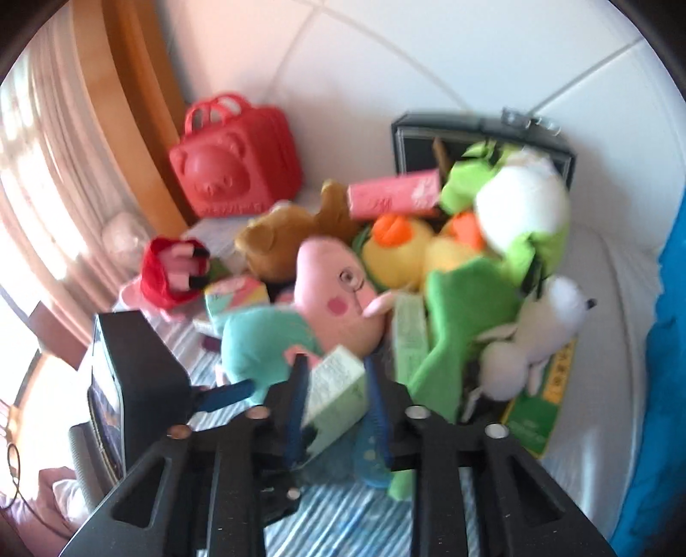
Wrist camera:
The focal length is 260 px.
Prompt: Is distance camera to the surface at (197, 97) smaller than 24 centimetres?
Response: No

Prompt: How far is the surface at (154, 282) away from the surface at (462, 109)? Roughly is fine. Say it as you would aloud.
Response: Fifty-five centimetres

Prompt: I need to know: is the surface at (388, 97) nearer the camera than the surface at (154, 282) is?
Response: No

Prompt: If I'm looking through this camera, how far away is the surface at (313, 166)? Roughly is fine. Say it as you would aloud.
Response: Fifty-five centimetres

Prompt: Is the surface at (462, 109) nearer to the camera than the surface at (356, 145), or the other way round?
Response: The surface at (462, 109)

